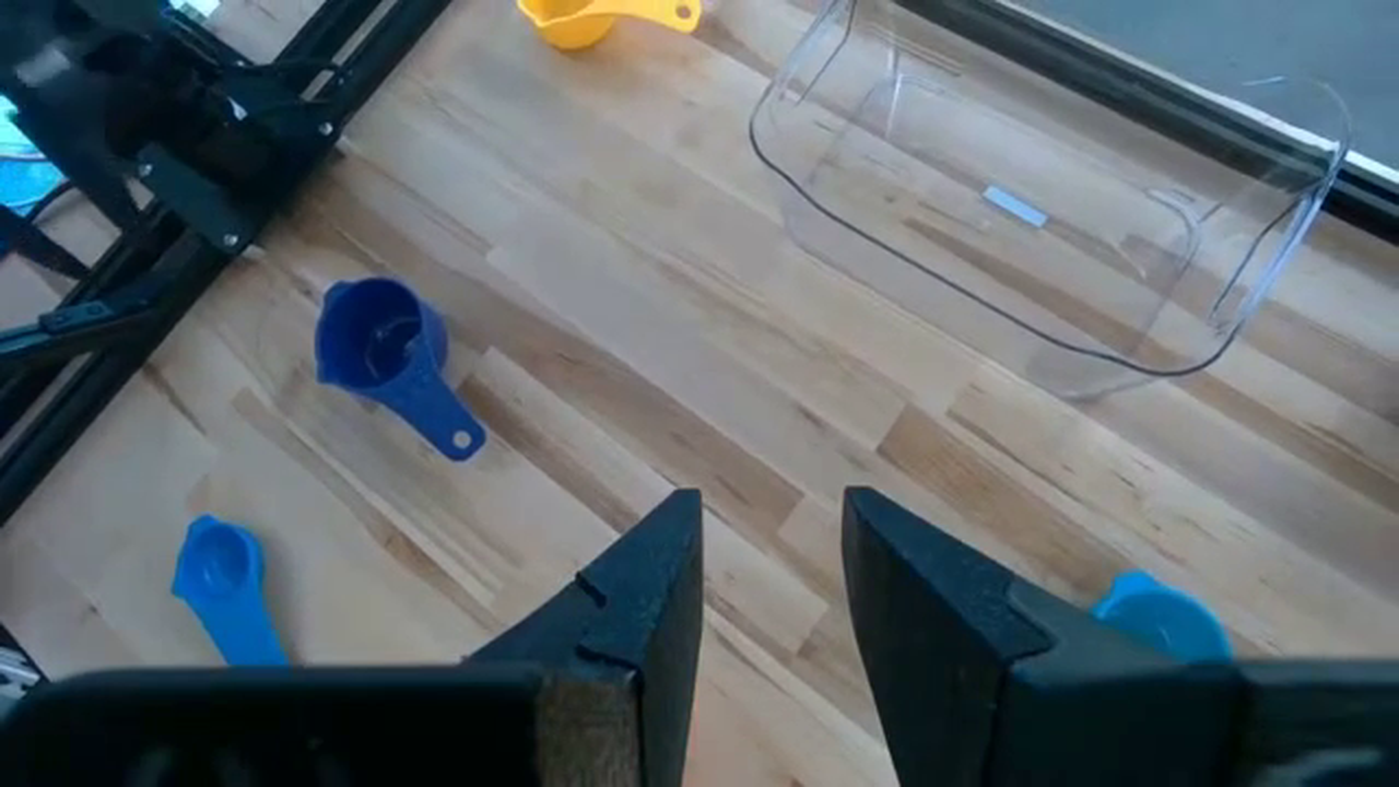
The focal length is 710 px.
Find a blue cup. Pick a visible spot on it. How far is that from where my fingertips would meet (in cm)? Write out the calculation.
Where the fingertips would meet: pixel (781, 516), depth ≈ 10.9 cm
Blue cup: pixel (381, 331), depth ≈ 47.9 cm
Ahead = object depth − fingertip depth = 47.9 − 10.9 = 37.0 cm
Right of the fingertips ≈ -23.6 cm
Down from the fingertips ≈ -6.2 cm
Distance = √(ahead² + right² + down²) = √(37.0² + (-23.6)² + (-6.2)²) = 44.3 cm
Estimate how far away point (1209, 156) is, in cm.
43.7
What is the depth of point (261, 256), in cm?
53.1
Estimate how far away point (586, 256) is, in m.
0.489
